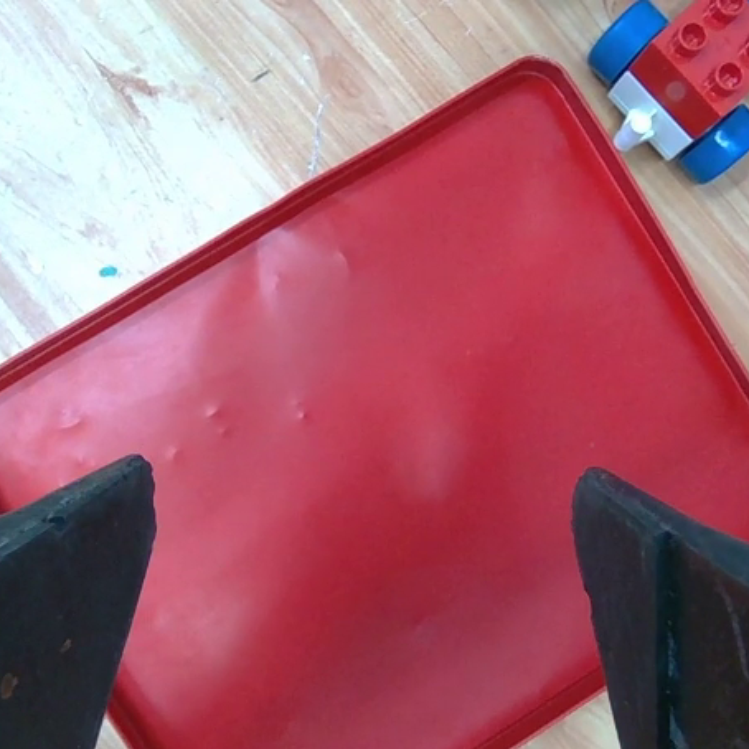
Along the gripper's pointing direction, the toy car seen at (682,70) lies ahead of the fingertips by 129 mm.
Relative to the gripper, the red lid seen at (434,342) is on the right.
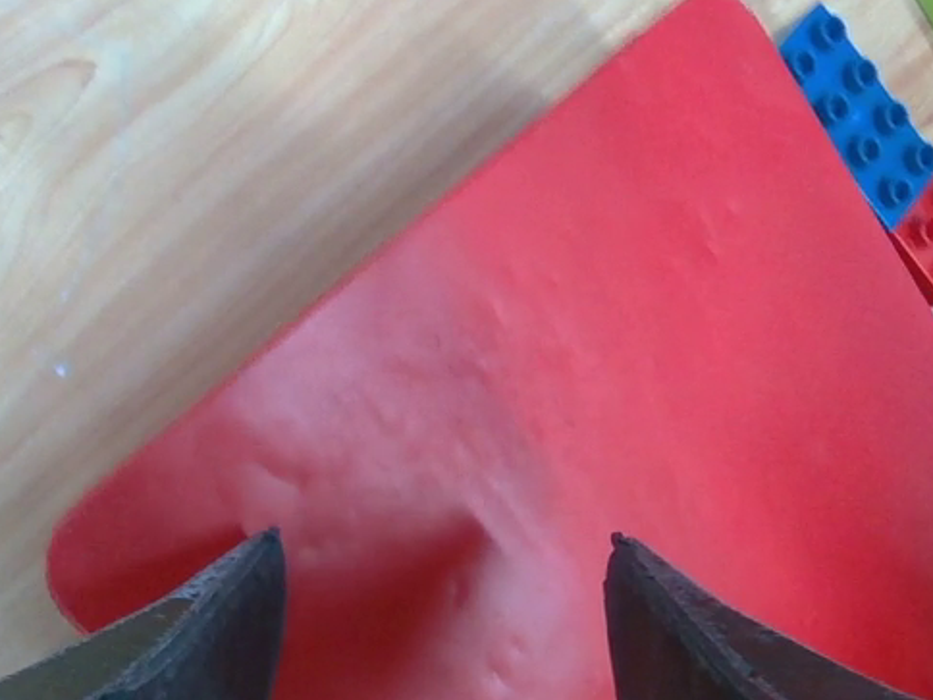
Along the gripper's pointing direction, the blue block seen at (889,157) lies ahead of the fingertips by 146 mm.
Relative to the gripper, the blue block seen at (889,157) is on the right.
